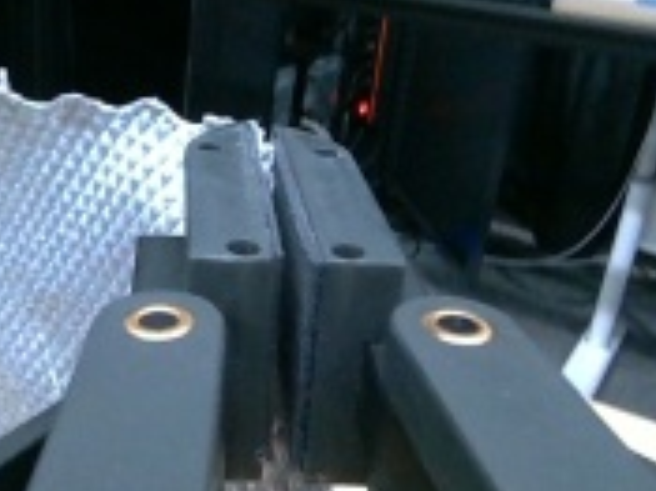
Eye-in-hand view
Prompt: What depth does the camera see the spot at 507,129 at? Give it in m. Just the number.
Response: 1.526

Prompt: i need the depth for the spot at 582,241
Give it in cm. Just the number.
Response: 191.1

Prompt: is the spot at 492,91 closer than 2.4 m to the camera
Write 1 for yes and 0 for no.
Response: 1

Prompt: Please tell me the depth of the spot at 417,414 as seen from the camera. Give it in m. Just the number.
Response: 0.070

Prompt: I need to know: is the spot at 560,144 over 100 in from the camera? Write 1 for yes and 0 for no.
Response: 0

